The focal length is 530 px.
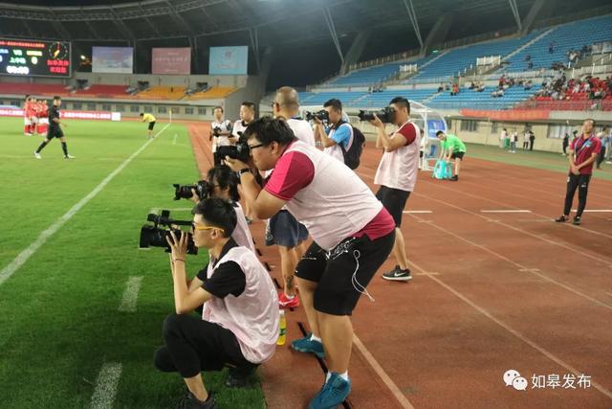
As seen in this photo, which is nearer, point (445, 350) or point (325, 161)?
point (325, 161)

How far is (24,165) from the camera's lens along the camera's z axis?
14.0m

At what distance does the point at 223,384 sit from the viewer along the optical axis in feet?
11.5

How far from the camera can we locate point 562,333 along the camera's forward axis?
15.3ft

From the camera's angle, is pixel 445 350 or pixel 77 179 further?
pixel 77 179

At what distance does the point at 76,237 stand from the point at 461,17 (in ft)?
161

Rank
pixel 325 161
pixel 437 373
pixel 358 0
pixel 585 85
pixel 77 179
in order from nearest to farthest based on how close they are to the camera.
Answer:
pixel 325 161 → pixel 437 373 → pixel 77 179 → pixel 585 85 → pixel 358 0

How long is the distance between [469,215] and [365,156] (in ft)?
43.2

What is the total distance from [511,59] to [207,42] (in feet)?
131

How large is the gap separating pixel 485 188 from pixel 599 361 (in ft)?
35.1

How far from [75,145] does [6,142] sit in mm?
2484

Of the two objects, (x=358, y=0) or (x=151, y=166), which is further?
(x=358, y=0)

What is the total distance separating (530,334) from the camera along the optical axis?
4602mm

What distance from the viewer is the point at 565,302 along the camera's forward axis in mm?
5453

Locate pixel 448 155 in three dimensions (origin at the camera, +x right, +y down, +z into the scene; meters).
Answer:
(4.30, -1.47, 15.90)

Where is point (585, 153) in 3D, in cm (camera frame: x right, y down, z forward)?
(506, -92, 956)

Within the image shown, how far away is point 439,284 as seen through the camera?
5891 millimetres

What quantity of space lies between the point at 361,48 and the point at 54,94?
3690 cm

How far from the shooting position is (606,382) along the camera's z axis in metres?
3.78

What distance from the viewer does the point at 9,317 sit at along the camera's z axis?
14.2ft

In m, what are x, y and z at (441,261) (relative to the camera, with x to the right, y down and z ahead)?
(1.77, 0.74, 6.90)

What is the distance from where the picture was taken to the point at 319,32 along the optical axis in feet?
190

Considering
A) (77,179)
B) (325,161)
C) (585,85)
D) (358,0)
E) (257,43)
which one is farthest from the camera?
(257,43)
